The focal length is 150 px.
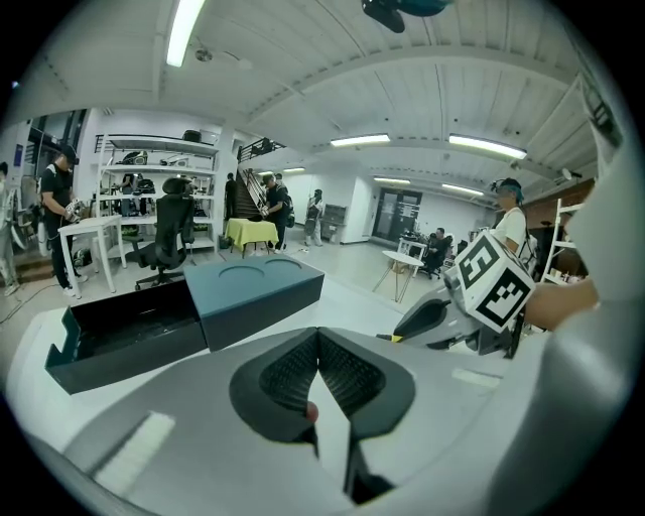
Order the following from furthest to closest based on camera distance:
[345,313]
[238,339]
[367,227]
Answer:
1. [367,227]
2. [345,313]
3. [238,339]

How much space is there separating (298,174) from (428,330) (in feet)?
20.699

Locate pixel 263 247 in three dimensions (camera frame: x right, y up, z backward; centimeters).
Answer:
(-121.8, 17.1, -329.9)

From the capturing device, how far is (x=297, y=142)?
3.486m

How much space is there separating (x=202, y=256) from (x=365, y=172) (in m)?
5.205

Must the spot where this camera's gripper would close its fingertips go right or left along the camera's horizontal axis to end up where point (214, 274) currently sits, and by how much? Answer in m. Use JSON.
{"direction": "left", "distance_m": 0.189}

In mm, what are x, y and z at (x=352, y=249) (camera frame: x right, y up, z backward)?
(1061, 173, -4598)

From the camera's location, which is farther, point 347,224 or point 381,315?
point 347,224

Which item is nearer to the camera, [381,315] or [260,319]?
[260,319]

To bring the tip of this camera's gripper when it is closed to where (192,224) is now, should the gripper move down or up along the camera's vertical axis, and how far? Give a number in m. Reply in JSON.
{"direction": "up", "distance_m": 0.464}

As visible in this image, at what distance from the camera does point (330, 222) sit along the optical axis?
5.108m

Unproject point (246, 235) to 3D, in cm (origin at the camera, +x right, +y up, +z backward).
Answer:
(-110.7, 30.7, -222.1)

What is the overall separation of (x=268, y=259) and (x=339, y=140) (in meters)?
3.165

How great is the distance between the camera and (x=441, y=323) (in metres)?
0.149

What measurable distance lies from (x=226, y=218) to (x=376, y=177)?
17.089 feet

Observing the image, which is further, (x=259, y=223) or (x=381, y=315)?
(x=259, y=223)

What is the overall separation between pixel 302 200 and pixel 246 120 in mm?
3435

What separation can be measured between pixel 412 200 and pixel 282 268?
614.0 cm

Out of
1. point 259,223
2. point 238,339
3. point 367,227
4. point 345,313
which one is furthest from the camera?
point 367,227

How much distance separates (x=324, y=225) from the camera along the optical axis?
17.066 feet

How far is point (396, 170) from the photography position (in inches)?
165.63

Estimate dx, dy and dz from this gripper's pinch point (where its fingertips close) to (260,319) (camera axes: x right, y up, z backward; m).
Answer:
(-0.099, -0.051, -0.114)

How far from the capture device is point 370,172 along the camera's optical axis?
15.562 ft

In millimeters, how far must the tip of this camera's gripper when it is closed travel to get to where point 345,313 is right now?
222

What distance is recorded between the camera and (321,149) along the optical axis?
3.679 metres

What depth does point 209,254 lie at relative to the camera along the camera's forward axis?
7.785 ft

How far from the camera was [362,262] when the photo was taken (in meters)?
3.568
